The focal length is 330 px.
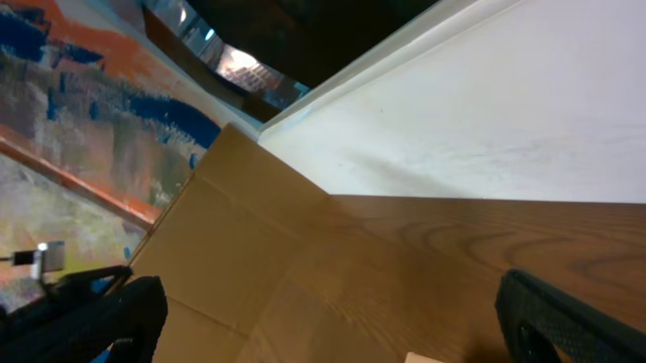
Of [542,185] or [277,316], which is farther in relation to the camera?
[277,316]

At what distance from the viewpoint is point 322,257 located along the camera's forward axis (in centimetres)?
106.7

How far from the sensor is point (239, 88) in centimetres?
117.2

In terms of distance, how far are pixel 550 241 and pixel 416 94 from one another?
1.031 feet

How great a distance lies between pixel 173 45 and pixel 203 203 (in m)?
0.544

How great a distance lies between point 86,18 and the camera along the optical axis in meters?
1.010

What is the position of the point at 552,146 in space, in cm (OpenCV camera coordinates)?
(31.2, -4.5, 43.6)

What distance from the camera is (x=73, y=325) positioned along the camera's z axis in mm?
64

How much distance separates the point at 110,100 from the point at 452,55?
1.049 meters

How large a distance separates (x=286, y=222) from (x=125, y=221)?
538 mm

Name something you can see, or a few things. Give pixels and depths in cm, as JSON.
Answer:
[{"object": "tan cardboard panel", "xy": [232, 232], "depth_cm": 117.3}, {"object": "white wall", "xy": [485, 111], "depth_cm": 44.4}]

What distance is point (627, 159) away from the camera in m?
0.390

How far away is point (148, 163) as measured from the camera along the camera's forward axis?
1074mm

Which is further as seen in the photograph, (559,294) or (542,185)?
(542,185)

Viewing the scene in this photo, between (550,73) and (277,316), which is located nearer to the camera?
(550,73)

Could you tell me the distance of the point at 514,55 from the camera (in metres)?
0.347

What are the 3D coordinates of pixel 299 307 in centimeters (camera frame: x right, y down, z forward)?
(-6.4, 39.2, 101.0)

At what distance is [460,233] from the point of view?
2.182ft
